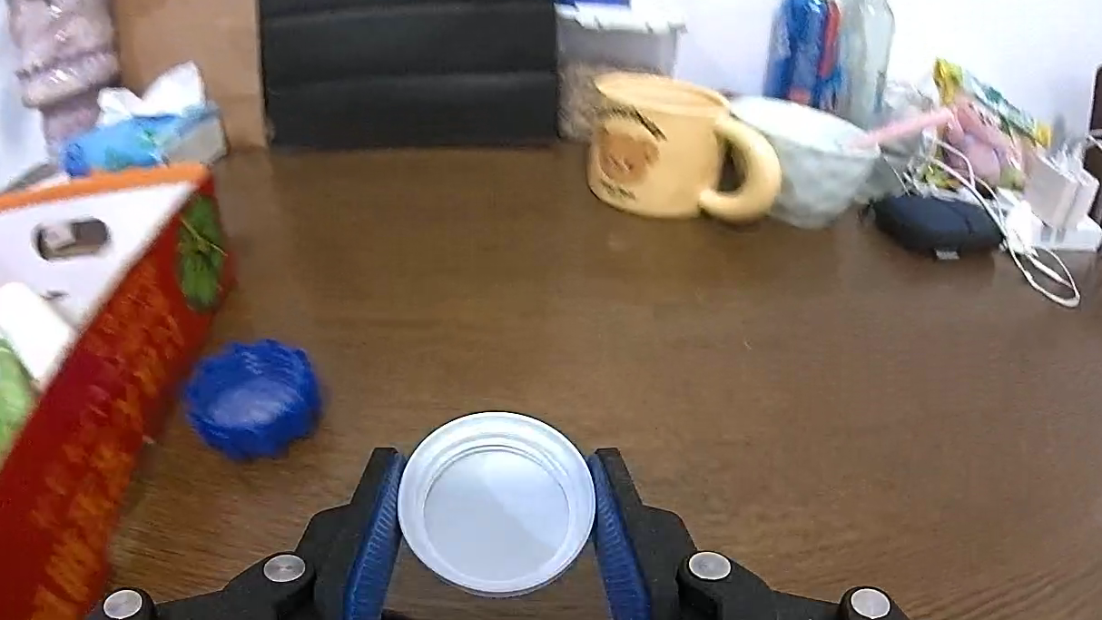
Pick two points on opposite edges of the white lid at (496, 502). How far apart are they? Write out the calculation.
Actual size ~ 3.8 cm
Edges: (408, 462), (586, 543)
Size in the image = sqrt((586 - 408)**2 + (543 - 462)**2) = 196 px
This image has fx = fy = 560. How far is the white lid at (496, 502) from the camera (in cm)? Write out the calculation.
Depth = focal length * actual size / size in the image = 560 * 3.8 / 196 = 10.9 cm
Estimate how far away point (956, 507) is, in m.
0.164
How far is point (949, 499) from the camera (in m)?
0.167
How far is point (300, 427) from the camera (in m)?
0.199
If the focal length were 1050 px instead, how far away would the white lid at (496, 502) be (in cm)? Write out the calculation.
Depth = focal length * actual size / size in the image = 1050 * 3.8 / 196 = 20.4 cm
